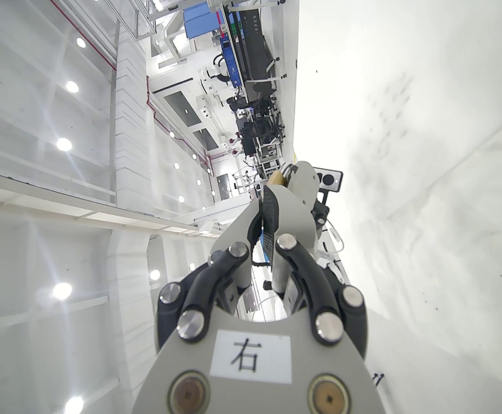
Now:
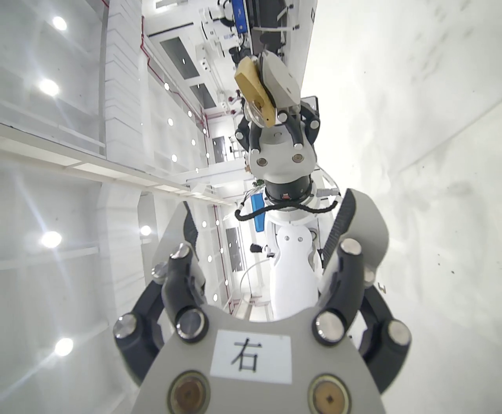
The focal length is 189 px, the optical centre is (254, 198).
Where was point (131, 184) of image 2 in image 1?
[141, 228]
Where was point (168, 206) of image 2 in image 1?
[177, 248]
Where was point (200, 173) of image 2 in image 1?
[207, 211]
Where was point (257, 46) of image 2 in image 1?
[252, 95]
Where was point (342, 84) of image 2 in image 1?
[323, 146]
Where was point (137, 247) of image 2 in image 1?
[147, 294]
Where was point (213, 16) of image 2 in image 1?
[210, 74]
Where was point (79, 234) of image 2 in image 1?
[89, 283]
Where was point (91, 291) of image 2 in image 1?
[100, 343]
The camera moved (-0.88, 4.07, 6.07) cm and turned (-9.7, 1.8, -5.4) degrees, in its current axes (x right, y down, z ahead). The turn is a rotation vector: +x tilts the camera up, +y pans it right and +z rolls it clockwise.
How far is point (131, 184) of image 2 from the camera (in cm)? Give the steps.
Same point in image 1: (141, 228)
Lens distortion: small
Corrected for the turn = (141, 228) rotated by (9.7, -1.8, 5.4) degrees = (133, 185)
Shift in x = 133 - 131 = 2 px, too small to triangulate
Depth by eye: about 392.7 cm
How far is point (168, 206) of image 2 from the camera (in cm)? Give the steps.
Same point in image 1: (177, 248)
Lens distortion: small
Corrected for the turn = (177, 248) rotated by (9.7, -1.8, 5.4) degrees = (169, 208)
Shift in y = 208 - 206 = 2 px, too small to triangulate
Depth by eye: about 517.5 cm
